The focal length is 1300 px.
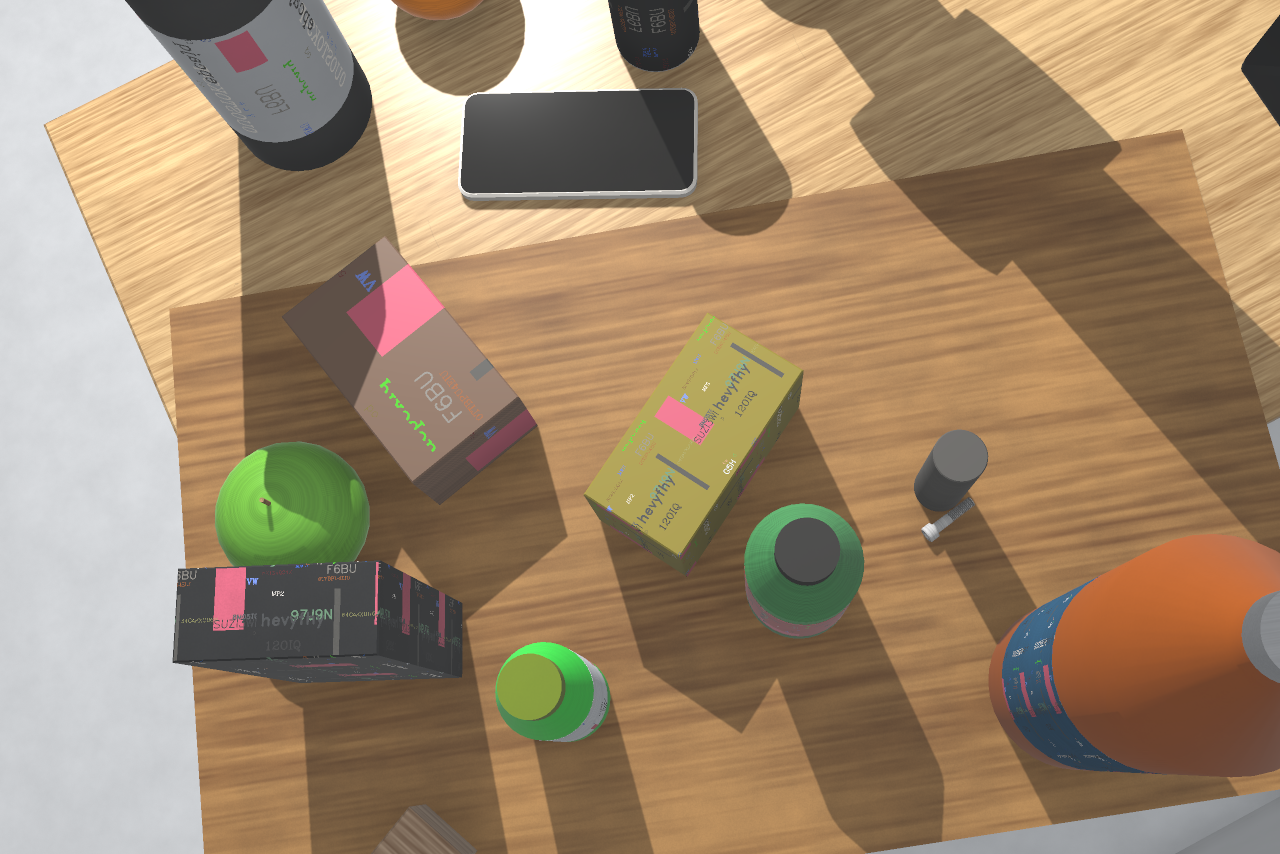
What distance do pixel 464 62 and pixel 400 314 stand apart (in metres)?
0.203

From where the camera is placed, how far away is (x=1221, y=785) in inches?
26.83

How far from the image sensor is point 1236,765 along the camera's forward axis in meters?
0.458

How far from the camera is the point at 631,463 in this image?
0.673m

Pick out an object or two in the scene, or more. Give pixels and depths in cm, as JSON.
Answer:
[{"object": "bottle", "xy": [802, 570], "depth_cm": 59.5}]

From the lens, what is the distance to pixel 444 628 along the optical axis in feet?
2.266

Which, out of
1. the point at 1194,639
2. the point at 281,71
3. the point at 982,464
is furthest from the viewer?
the point at 281,71

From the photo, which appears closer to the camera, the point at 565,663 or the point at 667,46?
the point at 565,663

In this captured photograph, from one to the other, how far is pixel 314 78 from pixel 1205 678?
56.0cm

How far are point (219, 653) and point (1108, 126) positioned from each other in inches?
22.89

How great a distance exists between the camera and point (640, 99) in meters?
0.800

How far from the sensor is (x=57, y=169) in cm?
173.5

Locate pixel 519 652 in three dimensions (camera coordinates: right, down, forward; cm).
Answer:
(-5.9, 11.0, 63.3)

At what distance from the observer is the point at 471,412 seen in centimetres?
69.9

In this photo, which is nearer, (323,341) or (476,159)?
(323,341)

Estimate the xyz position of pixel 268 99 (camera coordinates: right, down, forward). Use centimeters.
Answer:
(-20.9, -18.4, 73.1)

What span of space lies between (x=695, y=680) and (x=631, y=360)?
18.9 cm

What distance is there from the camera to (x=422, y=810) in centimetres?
69.3
